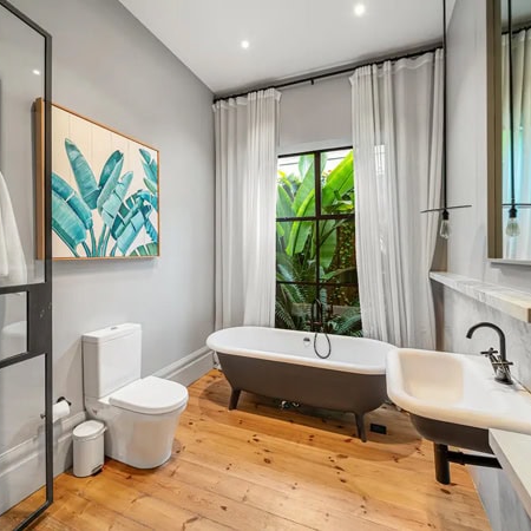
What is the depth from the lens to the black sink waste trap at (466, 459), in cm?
113.7
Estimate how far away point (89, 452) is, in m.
1.76
